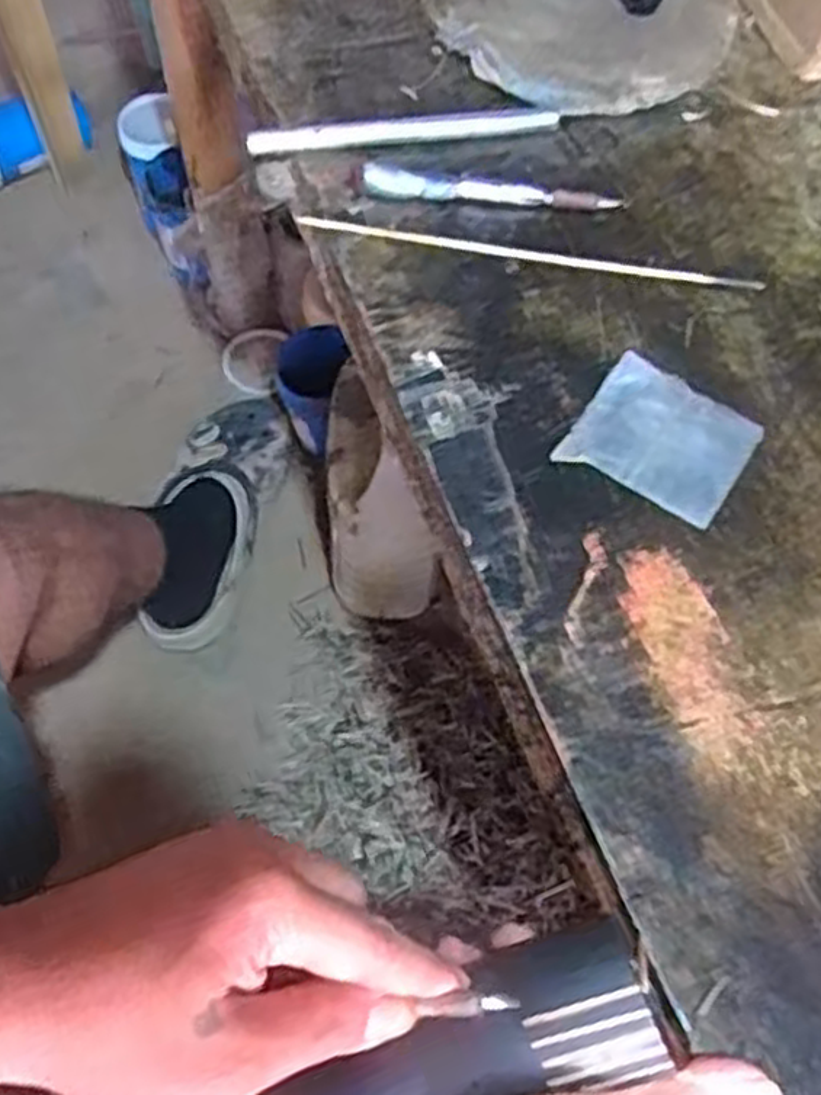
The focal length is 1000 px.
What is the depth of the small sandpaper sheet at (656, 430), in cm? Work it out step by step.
Opposite edges: (588, 403), (733, 488)
Actual size across the view ≈ 7.3 cm
Apparent size = √((733 − 588)² + (488 − 403)²) = 168 px
Distance from the camera = focal length × actual size / apparent size = 1000 × 7.3 / 168 = 43.5 cm
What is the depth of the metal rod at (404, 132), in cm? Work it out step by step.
Opposite edges: (246, 146), (562, 118)
Actual size across the view ≈ 16.5 cm
Apparent size = √((562 − 246)² + (146 − 118)²) = 317 px
Distance from the camera = focal length × actual size / apparent size = 1000 × 16.5 / 317 = 52.1 cm
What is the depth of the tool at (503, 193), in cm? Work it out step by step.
Opposite edges: (350, 172), (621, 208)
Actual size across the view ≈ 13.5 cm
Apparent size = √((621 − 350)² + (208 − 172)²) = 273 px
Distance from the camera = focal length × actual size / apparent size = 1000 × 13.5 / 273 = 49.5 cm
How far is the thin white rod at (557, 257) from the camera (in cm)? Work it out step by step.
Opposite edges: (296, 222), (763, 289)
Actual size across the view ≈ 23.2 cm
Apparent size = √((763 − 296)² + (289 − 222)²) = 472 px
Distance from the camera = focal length × actual size / apparent size = 1000 × 23.2 / 472 = 49.2 cm
